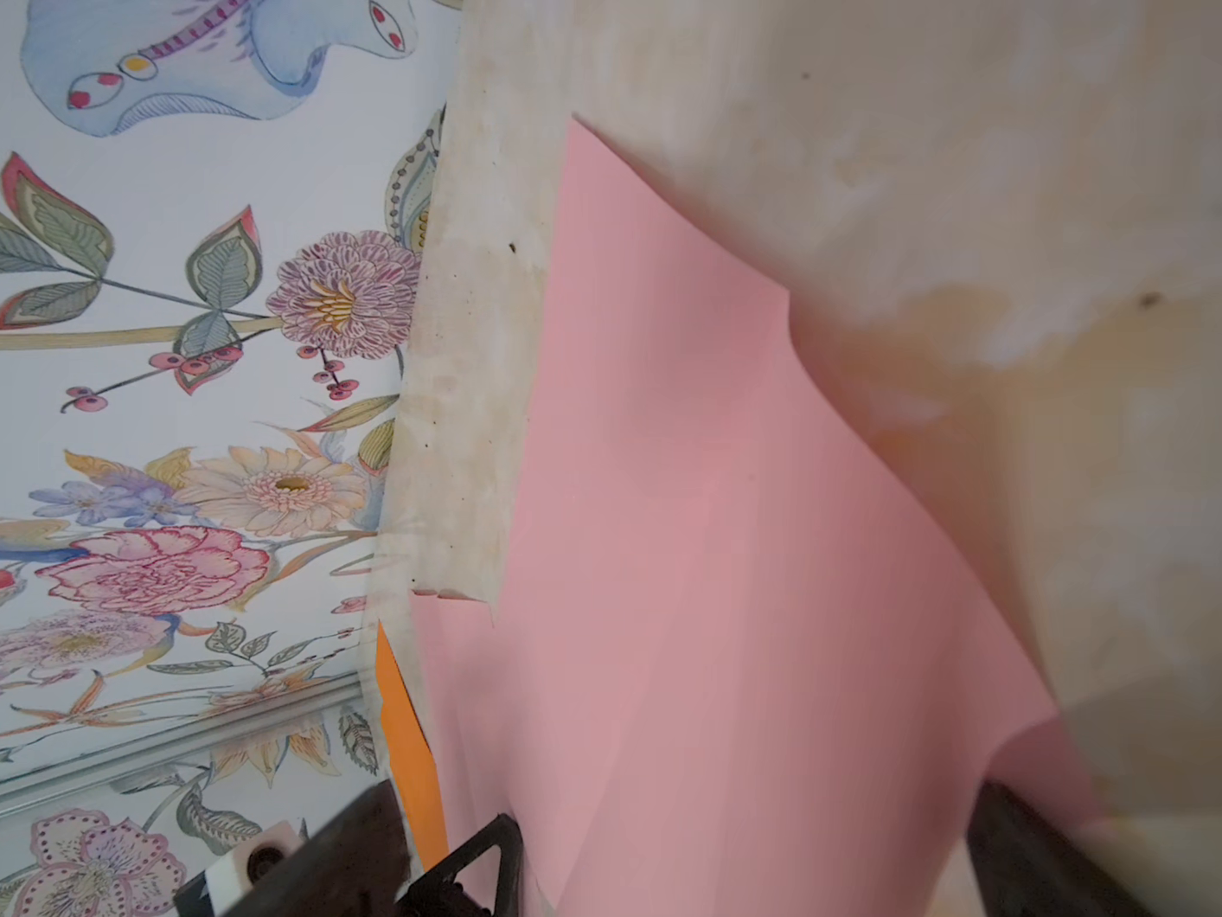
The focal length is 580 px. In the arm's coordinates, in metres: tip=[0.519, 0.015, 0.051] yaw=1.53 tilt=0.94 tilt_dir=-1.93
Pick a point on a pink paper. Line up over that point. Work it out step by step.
Pink paper: at (745, 686)
Going straight down, the gripper lands at: (846, 737)
Offset right in the image ≈ -0.030 m
Offset up in the image ≈ -0.002 m
Image right, in the arm's axes = (cos(yaw), sin(yaw)) = (cos(1.53), sin(1.53)) = (0.041, 0.999)
Image up, in the arm's axes = (-sin(yaw), cos(yaw)) = (-0.999, 0.041)
Move = offset right × image right + offset up × image up = -0.030 × (0.041, 0.999) + (-0.002) × (-0.999, 0.041) = (0.001, -0.030) m
Target = tip + move = (0.519, 0.015) + (0.001, -0.030) = (0.520, -0.015) m
Length of the move = √(0.001² + (-0.030)²) = 0.030 m
Lined up to begin with (within 0.02 m)? 0.030 ≥ 0.02, so no
